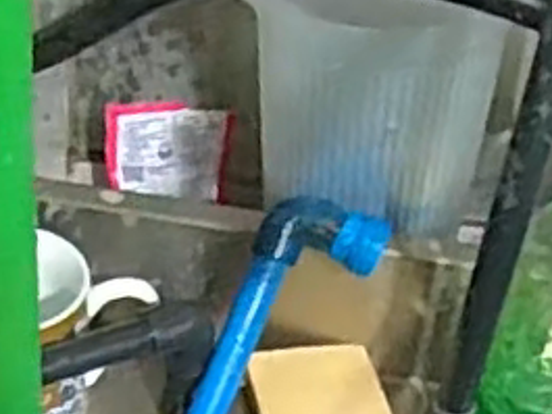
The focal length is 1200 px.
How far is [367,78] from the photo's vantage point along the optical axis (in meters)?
0.649

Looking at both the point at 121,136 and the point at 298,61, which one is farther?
the point at 121,136

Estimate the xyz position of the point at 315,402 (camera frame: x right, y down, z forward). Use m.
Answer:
(0.023, 0.112, 0.687)

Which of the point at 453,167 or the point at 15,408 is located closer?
the point at 15,408

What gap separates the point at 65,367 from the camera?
622 millimetres

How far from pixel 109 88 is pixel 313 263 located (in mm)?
209

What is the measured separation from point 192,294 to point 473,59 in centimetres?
21.7

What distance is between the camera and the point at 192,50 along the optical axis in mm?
798

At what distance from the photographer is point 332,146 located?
0.676 m

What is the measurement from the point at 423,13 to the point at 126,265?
0.236 metres

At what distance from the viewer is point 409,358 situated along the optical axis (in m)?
0.745

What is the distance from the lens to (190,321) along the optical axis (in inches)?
25.76

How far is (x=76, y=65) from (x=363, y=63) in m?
0.252

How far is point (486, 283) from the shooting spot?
2.033 feet

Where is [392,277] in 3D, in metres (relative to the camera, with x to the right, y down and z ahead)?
(0.070, 0.042, 0.721)

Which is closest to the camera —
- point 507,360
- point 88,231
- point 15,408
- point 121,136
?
point 15,408

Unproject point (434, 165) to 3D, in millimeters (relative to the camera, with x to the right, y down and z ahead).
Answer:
(91, -24, 692)

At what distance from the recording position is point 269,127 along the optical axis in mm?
702

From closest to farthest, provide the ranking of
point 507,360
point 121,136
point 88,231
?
point 507,360, point 88,231, point 121,136

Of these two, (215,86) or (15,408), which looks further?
(215,86)

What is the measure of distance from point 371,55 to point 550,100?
13.7 cm

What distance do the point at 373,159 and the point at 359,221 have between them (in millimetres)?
37

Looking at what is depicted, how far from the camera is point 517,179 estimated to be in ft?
1.842
